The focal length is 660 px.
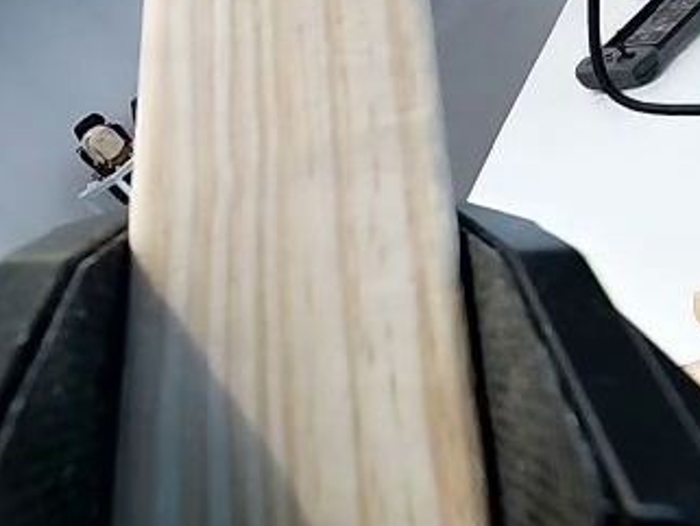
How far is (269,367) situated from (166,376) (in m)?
0.01

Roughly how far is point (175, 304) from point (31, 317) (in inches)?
0.72

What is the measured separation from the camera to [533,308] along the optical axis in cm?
6.6

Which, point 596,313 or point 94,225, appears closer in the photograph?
point 596,313

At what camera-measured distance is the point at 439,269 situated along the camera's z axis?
0.08 meters

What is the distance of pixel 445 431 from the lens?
0.247 feet

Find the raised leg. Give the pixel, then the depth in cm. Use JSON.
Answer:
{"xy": [306, 94], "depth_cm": 8.8}

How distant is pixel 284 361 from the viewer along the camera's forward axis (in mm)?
78

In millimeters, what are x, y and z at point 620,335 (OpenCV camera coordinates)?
(25, 7, 62)

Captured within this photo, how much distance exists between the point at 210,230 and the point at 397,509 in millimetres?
39

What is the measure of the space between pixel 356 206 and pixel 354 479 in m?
0.03

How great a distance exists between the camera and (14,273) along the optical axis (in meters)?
0.07

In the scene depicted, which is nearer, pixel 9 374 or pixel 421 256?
pixel 9 374

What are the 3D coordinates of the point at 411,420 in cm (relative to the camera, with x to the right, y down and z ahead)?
(0.7, 1.7, 7.5)

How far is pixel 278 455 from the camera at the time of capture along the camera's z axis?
2.95 inches

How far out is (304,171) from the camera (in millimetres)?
85

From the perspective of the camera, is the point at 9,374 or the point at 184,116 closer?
the point at 9,374

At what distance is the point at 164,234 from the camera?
0.271 feet
